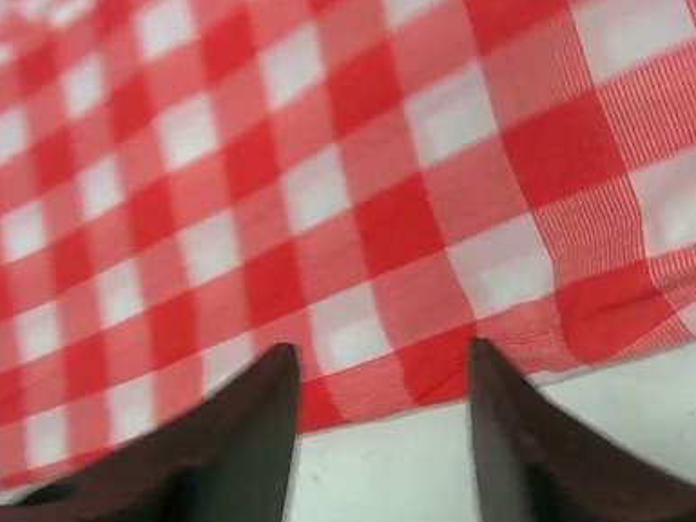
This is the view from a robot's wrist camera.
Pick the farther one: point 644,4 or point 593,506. point 644,4
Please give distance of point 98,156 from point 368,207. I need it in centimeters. 15.7 centimetres
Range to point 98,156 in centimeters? 35.3 centimetres
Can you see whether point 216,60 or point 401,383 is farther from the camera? point 216,60
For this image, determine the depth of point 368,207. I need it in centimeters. 26.5 centimetres
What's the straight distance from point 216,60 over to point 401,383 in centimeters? 16.1 centimetres
